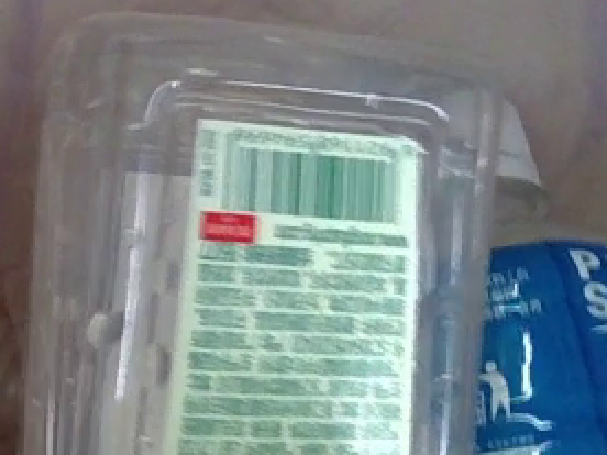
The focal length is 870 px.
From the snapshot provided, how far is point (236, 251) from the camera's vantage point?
0.302 feet

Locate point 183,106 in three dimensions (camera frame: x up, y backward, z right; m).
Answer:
(0.013, -0.091, -0.013)

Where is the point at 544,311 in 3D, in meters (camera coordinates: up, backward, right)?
(-0.013, -0.139, 0.037)

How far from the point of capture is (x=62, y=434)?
8.8 centimetres

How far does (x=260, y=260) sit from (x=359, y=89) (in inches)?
0.93

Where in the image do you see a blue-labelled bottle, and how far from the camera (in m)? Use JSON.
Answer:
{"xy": [599, 392], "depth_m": 0.135}

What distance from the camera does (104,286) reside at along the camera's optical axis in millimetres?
89

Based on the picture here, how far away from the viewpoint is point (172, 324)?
8.9 cm

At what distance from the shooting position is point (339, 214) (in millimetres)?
97

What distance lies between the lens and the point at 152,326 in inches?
3.49

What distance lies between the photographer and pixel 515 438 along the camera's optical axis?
0.132 m

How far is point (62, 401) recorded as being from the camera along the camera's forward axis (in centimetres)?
8.8

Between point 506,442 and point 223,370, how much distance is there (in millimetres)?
59
